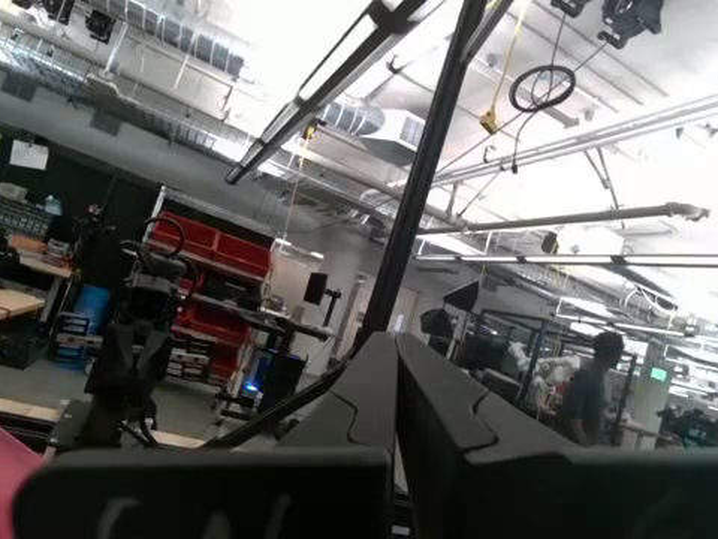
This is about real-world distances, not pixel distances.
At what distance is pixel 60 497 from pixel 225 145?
587.9 centimetres

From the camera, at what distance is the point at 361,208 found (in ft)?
20.013

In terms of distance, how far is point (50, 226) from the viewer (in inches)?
187.93

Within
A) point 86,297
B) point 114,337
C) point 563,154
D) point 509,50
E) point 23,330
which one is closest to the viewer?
point 114,337

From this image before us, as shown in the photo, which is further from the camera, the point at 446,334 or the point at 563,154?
the point at 446,334

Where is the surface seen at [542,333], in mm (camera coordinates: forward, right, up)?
(5571, 2097, -730)

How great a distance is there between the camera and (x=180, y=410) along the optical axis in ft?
13.830

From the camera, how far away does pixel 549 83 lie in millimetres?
2858

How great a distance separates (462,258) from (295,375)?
265.3 centimetres

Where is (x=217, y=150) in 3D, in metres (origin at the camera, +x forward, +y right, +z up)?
(5.559, -1.631, 1.368)

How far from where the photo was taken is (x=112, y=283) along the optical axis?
4.867 meters

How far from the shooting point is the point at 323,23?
3.781m

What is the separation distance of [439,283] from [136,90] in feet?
13.264

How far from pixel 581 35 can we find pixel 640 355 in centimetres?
372.9

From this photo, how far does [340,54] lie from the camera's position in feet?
8.893

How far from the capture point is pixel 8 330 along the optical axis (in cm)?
198.0

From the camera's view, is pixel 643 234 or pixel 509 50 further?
pixel 643 234

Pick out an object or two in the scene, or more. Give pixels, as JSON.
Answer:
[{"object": "person", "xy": [594, 382]}]
